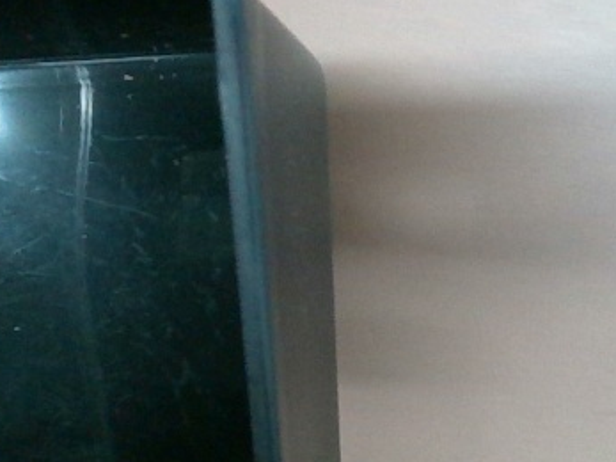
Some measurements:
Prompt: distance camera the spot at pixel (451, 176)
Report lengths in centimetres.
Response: 27.3 cm

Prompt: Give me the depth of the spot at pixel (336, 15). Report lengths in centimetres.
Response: 27.3 cm

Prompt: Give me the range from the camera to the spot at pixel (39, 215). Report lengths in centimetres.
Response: 22.9 cm

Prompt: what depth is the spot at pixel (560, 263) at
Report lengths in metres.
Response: 0.267 m

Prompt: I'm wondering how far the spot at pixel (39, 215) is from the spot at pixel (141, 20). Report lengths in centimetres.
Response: 9.7 cm

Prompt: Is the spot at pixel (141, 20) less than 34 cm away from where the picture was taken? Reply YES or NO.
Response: YES

